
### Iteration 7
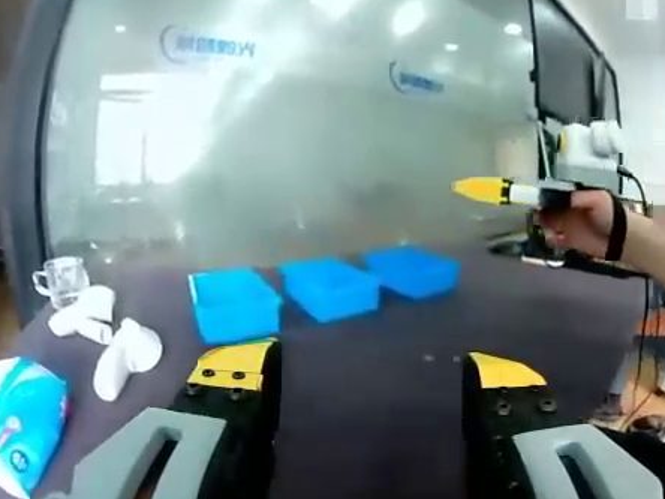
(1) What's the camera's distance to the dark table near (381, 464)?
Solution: 20.6 centimetres

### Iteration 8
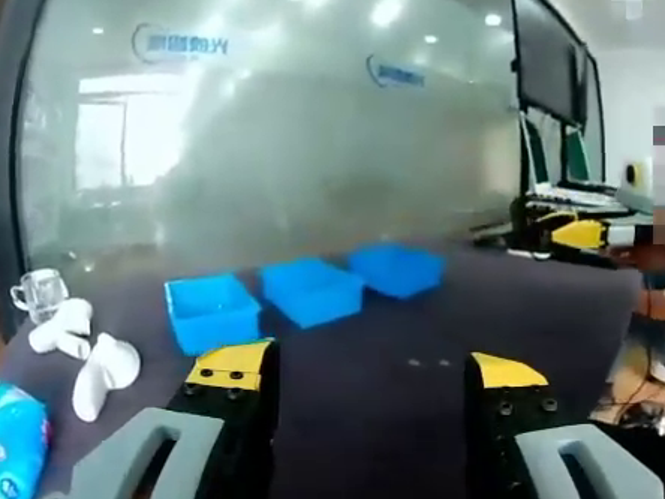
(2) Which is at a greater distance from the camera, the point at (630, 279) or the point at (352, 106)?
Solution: the point at (352, 106)
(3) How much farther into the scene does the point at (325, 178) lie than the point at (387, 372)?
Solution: 48.4 centimetres

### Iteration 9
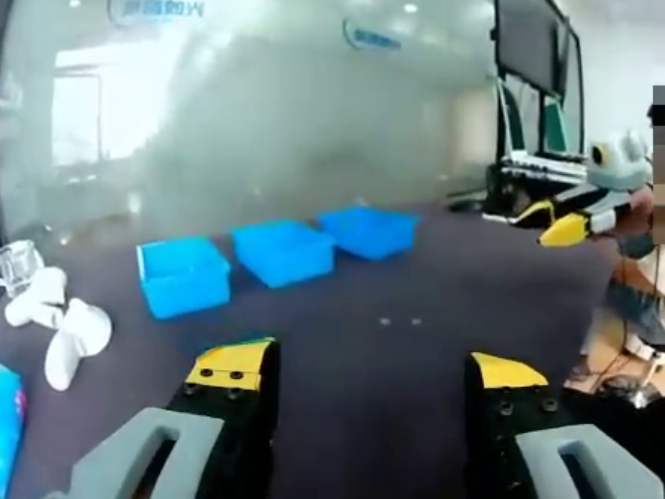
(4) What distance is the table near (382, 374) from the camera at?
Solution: 27.0 centimetres

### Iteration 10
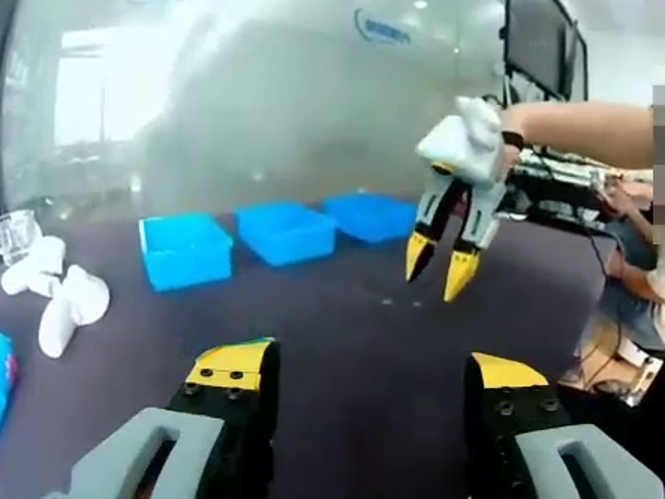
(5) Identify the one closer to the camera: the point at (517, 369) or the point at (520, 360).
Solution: the point at (517, 369)
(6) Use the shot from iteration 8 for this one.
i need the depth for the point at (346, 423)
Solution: 25.8 centimetres
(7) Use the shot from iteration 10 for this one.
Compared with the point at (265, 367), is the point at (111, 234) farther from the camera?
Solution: yes
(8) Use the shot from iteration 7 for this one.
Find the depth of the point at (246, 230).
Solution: 73.9 centimetres
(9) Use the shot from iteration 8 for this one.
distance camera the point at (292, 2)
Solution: 64.0 centimetres
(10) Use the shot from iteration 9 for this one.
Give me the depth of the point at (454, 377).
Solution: 25.4 centimetres
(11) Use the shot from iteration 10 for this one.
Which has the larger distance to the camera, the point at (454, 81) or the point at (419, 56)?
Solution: the point at (454, 81)
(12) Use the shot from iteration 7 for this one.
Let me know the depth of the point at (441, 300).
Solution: 53.7 centimetres
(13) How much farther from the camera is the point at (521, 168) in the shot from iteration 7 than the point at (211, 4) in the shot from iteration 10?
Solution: 72.9 centimetres
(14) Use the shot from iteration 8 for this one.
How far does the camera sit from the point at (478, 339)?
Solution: 37.6 centimetres
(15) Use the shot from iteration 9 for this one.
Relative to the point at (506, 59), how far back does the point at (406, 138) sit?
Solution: 38.5 centimetres
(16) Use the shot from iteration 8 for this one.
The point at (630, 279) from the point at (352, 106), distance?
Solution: 82.9 centimetres
